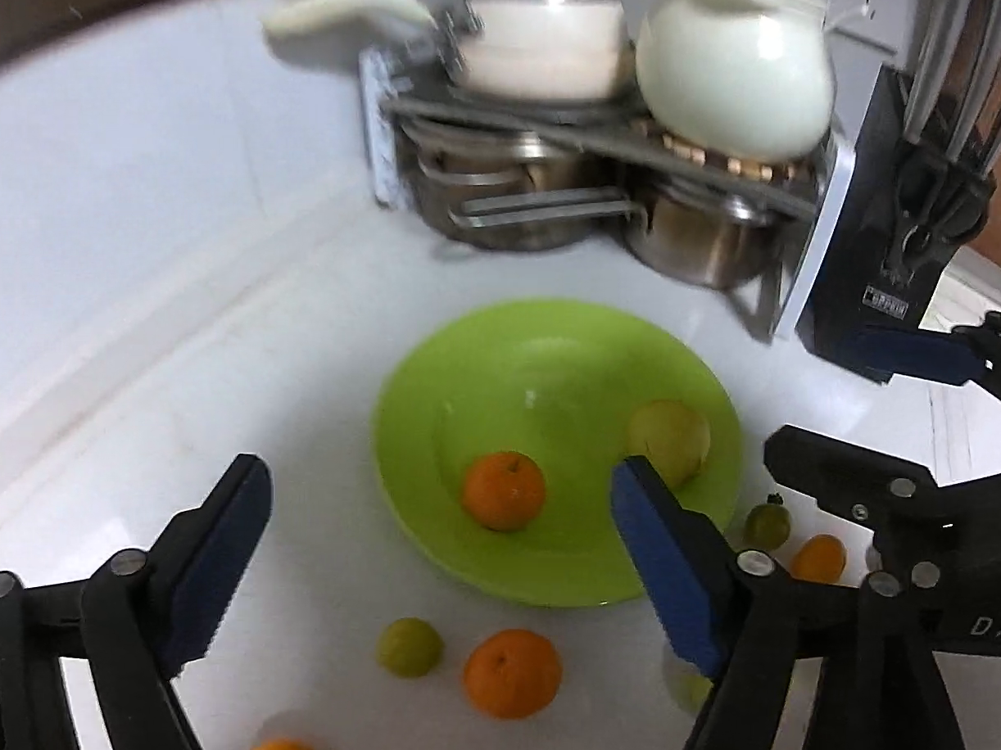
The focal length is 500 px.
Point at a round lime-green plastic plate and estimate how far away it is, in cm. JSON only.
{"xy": [539, 378], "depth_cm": 32.3}
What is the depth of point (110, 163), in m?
0.280
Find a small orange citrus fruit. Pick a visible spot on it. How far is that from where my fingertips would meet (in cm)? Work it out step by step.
Where the fingertips would meet: at (440, 457), depth ≈ 13.1 cm
Small orange citrus fruit: at (503, 493), depth ≈ 22.9 cm
Forward = object depth − fingertip depth = 22.9 − 13.1 = 9.8 cm
Right of the fingertips ≈ 2.9 cm
Down from the fingertips ≈ 4.5 cm
Distance = √(forward² + right² + down²) = √(9.8² + 2.9² + 4.5²) = 11.2 cm
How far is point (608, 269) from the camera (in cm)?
42.0
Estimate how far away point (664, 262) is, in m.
0.397
